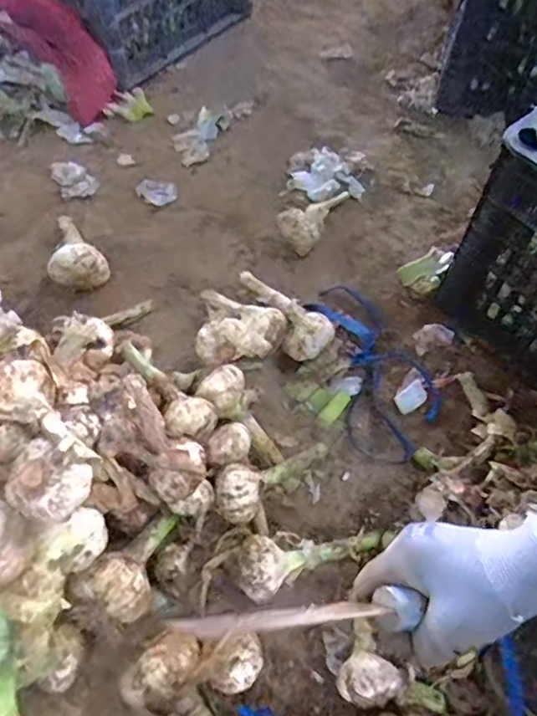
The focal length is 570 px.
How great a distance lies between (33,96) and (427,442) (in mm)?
693

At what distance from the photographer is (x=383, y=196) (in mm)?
742

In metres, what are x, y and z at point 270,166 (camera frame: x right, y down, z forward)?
(0.003, -0.253, 0.754)

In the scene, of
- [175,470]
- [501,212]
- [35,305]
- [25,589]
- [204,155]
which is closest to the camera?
[25,589]

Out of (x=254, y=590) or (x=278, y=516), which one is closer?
(x=254, y=590)

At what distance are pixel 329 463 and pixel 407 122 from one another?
1.721 ft

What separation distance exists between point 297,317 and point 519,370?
0.799 ft

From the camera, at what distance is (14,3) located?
0.727 m

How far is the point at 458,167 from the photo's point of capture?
0.780 meters

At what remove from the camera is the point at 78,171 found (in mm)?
726

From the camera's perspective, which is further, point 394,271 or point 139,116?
point 139,116

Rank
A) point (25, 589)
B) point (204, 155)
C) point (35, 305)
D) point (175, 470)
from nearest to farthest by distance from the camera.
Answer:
point (25, 589)
point (175, 470)
point (35, 305)
point (204, 155)

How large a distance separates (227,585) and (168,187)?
479 mm

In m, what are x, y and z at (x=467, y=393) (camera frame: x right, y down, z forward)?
(0.204, 0.036, 0.587)

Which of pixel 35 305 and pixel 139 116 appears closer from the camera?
pixel 35 305

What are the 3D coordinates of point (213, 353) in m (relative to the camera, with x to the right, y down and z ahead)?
(-0.052, -0.004, 0.542)

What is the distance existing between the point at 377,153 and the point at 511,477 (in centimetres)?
47.1

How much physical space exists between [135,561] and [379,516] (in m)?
0.223

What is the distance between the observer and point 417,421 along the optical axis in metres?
0.584

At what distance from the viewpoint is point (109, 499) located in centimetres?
44.1

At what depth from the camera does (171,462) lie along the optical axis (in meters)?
0.450

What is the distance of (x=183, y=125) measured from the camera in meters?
0.791

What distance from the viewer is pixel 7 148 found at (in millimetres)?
746
